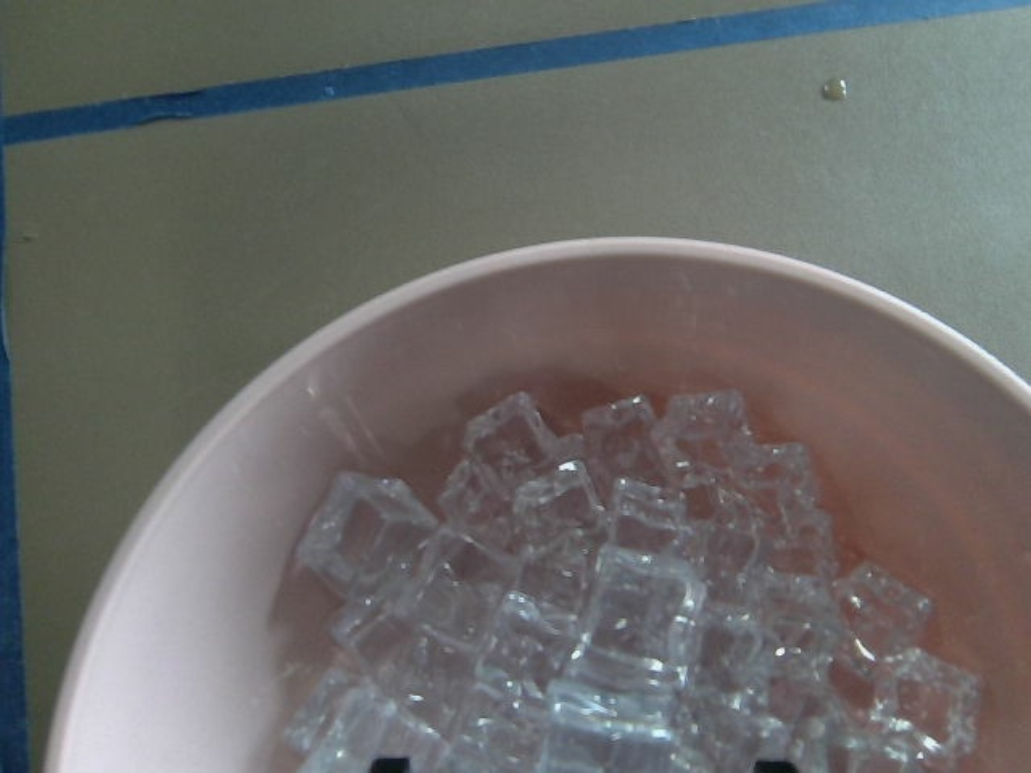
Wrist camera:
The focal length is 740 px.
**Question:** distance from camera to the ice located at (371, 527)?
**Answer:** 7.4 in

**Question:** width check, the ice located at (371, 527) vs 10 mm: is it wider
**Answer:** yes

